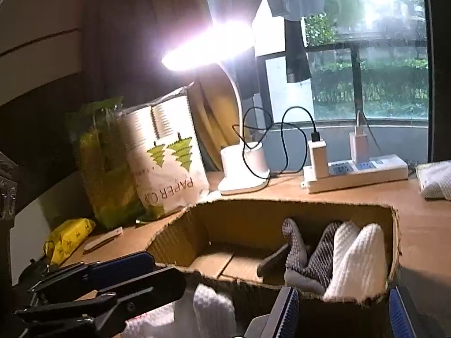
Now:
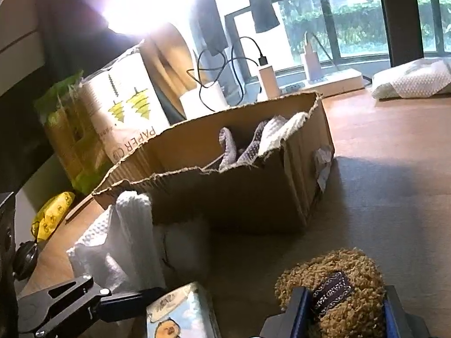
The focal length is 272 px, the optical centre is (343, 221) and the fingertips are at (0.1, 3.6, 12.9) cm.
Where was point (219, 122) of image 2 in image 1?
[282, 211]
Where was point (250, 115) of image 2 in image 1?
[319, 212]
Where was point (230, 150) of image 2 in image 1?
[299, 249]
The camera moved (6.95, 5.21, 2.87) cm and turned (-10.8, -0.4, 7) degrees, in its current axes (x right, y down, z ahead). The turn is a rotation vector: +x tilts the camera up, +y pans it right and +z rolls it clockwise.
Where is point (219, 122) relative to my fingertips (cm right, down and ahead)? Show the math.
In image 1: (282, 211)
Lens distortion: too large to triangulate
Estimated depth ≈ 27.0 cm
Right of the camera ≈ -14.0 cm
Down from the camera ≈ -11.1 cm
Offset = (right, down, depth) − fingertips = (-14.0, -11.1, 27.0) − (0.1, 3.6, 12.9) = (-14.1, -14.7, 14.1) cm
Would closing now pinch that exact spot? no
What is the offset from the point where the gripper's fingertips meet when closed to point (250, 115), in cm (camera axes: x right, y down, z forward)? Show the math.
In image 1: (319, 212)
Lens distortion: too large to triangulate
Estimated depth ≈ 26.0 cm
Right of the camera ≈ -9.8 cm
Down from the camera ≈ -11.2 cm
Offset = (right, down, depth) − fingertips = (-9.8, -11.2, 26.0) − (0.1, 3.6, 12.9) = (-9.9, -14.8, 13.1) cm
Would closing now pinch that exact spot? no
